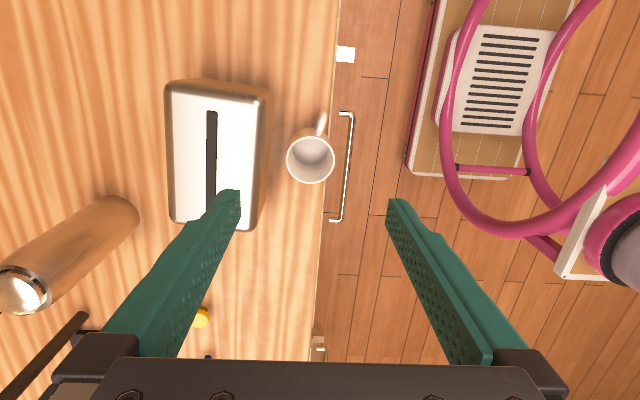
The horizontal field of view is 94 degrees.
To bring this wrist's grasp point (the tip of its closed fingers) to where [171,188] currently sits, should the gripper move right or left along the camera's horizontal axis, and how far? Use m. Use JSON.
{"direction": "left", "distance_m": 0.218}

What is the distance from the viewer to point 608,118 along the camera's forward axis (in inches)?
57.99

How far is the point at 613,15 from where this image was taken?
1.29m

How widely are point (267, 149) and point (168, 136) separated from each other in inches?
5.65

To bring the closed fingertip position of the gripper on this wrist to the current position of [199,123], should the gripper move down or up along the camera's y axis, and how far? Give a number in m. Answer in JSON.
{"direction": "up", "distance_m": 0.108}

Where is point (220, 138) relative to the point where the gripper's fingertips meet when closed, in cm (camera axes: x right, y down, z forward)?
(-13.5, -8.9, 24.9)

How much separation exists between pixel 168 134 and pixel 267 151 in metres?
0.14

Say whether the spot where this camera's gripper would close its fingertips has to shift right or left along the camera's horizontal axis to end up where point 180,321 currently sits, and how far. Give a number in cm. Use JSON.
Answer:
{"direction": "left", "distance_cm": 3.8}

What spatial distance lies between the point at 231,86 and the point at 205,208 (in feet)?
0.60

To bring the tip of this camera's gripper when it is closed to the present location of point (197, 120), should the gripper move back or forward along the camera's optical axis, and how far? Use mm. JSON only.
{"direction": "forward", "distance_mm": 239}

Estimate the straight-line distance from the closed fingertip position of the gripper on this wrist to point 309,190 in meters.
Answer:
0.43

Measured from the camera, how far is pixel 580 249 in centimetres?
57.1

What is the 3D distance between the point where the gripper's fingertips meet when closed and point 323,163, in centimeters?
38.8

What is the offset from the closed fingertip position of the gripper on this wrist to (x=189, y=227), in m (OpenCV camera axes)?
(-0.050, 0.007, -0.047)

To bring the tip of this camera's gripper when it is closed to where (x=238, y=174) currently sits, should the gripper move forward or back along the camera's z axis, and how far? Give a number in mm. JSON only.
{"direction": "forward", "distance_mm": 271}

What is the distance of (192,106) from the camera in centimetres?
39.9

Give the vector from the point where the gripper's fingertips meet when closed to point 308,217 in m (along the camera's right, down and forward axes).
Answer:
(-0.021, 0.032, 0.449)

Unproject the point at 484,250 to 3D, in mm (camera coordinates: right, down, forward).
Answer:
(966, 297, 1768)

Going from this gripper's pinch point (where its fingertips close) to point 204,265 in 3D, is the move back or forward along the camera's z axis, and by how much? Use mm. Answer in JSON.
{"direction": "back", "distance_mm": 62}

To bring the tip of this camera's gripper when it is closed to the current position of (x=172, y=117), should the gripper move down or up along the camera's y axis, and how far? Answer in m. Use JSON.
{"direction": "up", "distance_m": 0.115}
